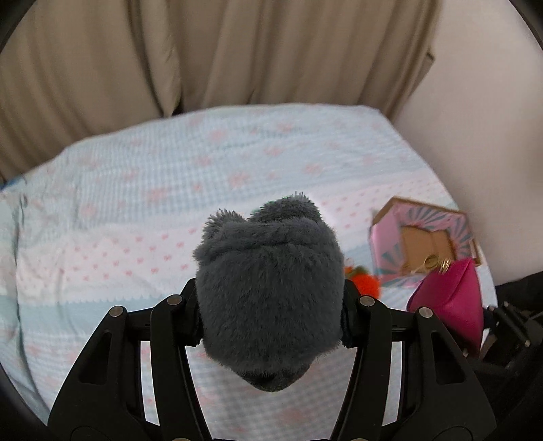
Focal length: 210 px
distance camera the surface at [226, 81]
61.2 cm

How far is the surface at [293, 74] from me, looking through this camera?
69.3 cm

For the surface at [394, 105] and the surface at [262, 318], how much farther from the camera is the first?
80.1 cm

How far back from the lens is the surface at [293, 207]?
8.9 cm

